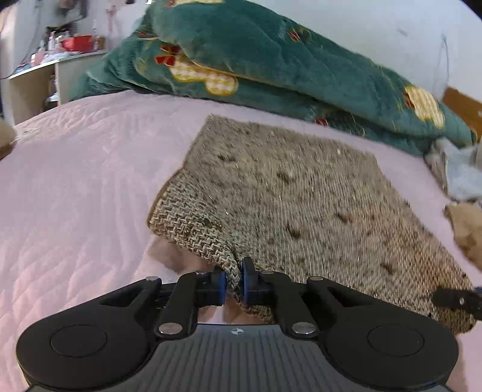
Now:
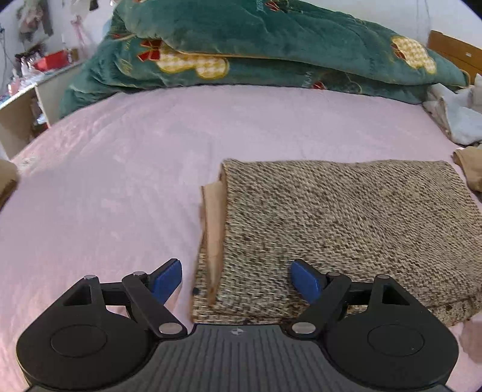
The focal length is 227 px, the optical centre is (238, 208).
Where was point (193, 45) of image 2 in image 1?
[208, 58]
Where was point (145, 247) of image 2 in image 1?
[99, 232]
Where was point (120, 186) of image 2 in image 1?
[97, 173]
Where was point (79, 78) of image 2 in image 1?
[97, 66]
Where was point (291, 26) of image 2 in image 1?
[305, 58]
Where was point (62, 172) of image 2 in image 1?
[53, 149]
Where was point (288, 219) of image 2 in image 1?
moved
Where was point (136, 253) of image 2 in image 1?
[89, 235]
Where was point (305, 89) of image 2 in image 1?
[307, 122]
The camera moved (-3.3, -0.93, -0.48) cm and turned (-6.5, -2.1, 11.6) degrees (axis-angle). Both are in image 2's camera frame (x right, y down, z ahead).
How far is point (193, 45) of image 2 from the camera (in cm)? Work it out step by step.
Same point in image 1: (208, 58)
Lens distortion: too large to triangulate
Depth ≈ 47.2 cm
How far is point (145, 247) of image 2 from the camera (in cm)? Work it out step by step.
Same point in image 1: (99, 232)
Lens distortion: too large to triangulate
Depth ≈ 19.6 cm
